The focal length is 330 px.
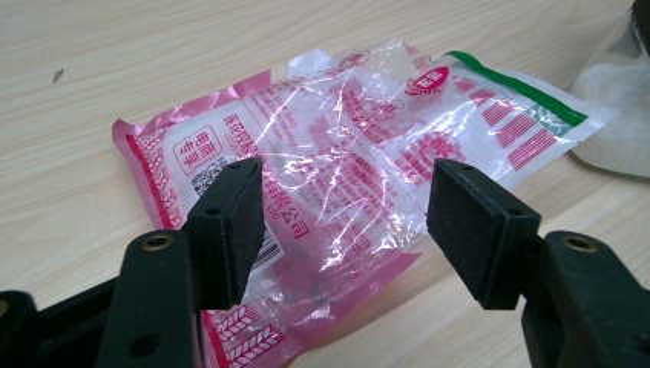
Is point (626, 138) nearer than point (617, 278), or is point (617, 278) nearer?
point (617, 278)

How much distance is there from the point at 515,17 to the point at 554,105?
17.3 cm

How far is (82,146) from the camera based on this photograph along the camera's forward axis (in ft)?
0.681

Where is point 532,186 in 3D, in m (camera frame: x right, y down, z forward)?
(0.122, 0.001, 0.194)

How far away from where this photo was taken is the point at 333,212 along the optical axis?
162 mm

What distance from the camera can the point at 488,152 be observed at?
0.167 m

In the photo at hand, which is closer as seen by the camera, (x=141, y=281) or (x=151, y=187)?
(x=141, y=281)

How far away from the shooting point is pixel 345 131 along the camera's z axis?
7.23 inches

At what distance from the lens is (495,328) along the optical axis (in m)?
0.152

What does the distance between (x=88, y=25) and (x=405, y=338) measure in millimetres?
339

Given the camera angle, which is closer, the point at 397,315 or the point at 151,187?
the point at 397,315

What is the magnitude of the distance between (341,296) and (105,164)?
0.529 ft

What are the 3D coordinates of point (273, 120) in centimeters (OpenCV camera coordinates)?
(-2.8, -3.5, 18.2)

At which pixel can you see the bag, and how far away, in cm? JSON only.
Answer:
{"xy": [345, 154], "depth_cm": 17.7}

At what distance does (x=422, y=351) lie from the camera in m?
0.146

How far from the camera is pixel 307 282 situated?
15.1cm

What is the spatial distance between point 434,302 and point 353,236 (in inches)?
1.97

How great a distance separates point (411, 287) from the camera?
0.532 feet
